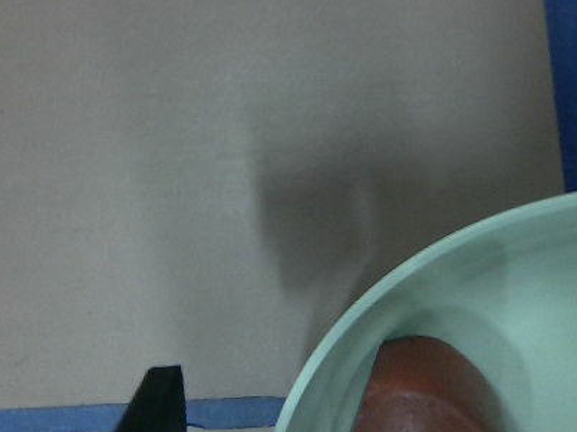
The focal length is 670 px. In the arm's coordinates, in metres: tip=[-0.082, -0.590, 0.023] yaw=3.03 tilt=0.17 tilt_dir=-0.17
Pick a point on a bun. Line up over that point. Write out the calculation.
Bun: pixel (421, 419)
Going straight down, the gripper lands at: (382, 381)
Offset right in the picture ~ 0.010 m
Offset up in the picture ~ -0.005 m
Picture right, in the arm's axes = (cos(yaw), sin(yaw)) = (cos(3.03), sin(3.03)) = (-0.994, 0.111)
Picture up, in the arm's axes = (-sin(yaw), cos(yaw)) = (-0.111, -0.994)
Move = offset right * picture right + offset up * picture up = 0.010 * (-0.994, 0.111) + (-0.005) * (-0.111, -0.994) = (-0.009, 0.006) m
Goal = tip + move = (-0.082, -0.590) + (-0.009, 0.006) = (-0.091, -0.584) m
Distance to move = sqrt((-0.009)**2 + 0.006**2) = 0.011 m
Already lined up (within 0.02 m)? 0.011 < 0.02, so yes
